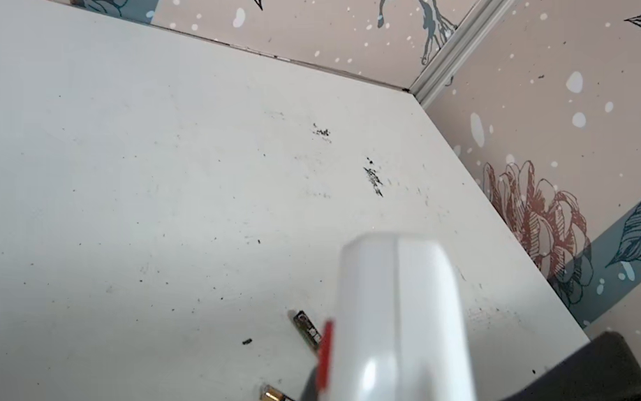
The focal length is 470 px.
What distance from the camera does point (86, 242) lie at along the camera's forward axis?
367mm

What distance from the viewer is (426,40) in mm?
876

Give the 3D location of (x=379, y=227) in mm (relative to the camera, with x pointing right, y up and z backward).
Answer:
(74, -27, -578)

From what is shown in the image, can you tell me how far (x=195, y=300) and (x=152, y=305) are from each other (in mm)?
31

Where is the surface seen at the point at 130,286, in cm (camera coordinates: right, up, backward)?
(-13.0, -5.3, -36.4)

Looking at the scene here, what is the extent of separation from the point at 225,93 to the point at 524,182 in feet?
1.828

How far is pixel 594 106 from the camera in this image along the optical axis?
2.380ft

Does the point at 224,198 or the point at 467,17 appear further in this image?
the point at 467,17

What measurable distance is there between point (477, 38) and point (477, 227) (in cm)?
38.0

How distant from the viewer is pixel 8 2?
464 mm

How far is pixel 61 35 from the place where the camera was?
0.475m

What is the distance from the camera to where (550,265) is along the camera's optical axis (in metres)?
0.803

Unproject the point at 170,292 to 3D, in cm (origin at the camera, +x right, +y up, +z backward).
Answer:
(-10.7, -5.9, -37.9)

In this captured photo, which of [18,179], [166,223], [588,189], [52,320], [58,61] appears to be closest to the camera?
[52,320]

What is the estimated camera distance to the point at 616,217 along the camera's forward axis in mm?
715

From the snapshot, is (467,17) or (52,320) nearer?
(52,320)

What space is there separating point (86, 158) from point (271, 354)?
20.9 cm

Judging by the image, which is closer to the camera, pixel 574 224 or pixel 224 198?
pixel 224 198

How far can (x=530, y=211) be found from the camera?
0.823 meters

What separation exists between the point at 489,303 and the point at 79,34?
1.814ft

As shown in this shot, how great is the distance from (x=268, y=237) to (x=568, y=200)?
561mm

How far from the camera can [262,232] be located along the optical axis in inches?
18.41

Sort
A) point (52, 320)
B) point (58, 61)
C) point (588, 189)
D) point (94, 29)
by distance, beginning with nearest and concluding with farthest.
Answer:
point (52, 320), point (58, 61), point (94, 29), point (588, 189)
